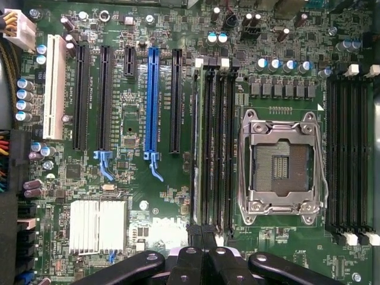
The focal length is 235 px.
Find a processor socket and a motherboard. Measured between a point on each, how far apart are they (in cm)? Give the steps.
Processor socket: pixel (282, 165), depth ≈ 21.0 cm
Motherboard: pixel (137, 136), depth ≈ 20.6 cm
Difference in the image plane ≈ 13.2 cm
Depth difference = 21.0 - 20.6 = 0.4 cm
Total distance = √(difference in the image plane² + depth difference²) = √(13.2² + 0.4²) = 13.2 cm
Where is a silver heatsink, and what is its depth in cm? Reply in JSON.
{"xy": [97, 225], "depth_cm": 19.4}
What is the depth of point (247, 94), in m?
0.212
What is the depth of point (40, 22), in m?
0.203
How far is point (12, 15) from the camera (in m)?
0.179
